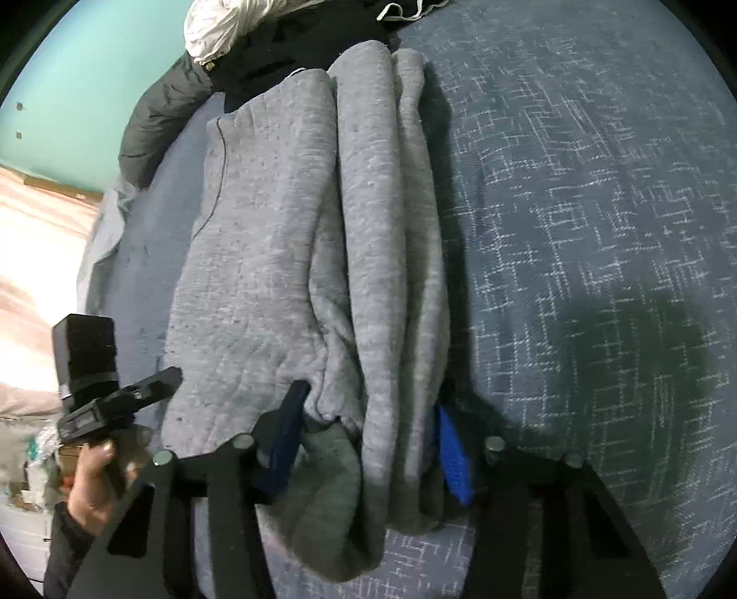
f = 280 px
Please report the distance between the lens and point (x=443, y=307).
10.8 centimeters
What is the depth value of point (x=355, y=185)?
11.4 centimeters
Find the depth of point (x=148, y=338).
34.3 centimeters
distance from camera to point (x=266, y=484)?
6.2 centimeters
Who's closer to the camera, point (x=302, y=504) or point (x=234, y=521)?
point (x=234, y=521)
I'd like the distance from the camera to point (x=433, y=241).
11.3 centimeters
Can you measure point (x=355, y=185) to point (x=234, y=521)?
12.5 centimeters
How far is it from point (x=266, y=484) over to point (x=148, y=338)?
42.4 centimeters
